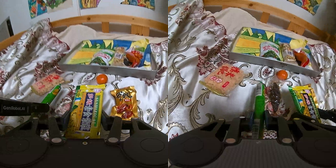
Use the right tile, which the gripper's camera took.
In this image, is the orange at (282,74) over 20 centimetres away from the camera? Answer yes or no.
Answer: yes
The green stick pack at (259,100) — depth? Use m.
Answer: 0.161 metres
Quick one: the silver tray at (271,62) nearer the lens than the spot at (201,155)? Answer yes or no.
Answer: no
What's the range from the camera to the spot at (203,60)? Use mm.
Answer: 253 millimetres
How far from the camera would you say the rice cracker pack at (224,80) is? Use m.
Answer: 0.218 metres
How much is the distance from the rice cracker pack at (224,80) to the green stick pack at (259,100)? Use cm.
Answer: 10.3 centimetres
